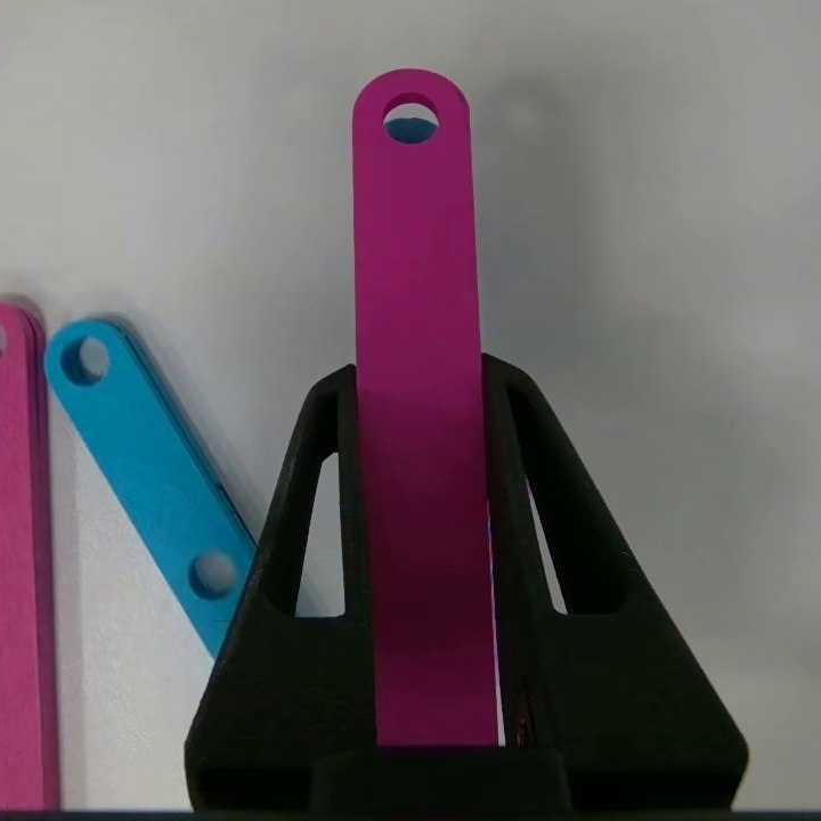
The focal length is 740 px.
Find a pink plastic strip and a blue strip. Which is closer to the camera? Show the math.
Pink plastic strip: at (417, 315), depth: about 12.6 cm
Blue strip: at (119, 406), depth: about 15.0 cm
Comparison: 12.6 < 15.0
Closer: pink plastic strip
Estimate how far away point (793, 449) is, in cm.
14.3
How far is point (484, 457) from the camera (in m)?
0.12
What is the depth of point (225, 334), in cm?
15.4
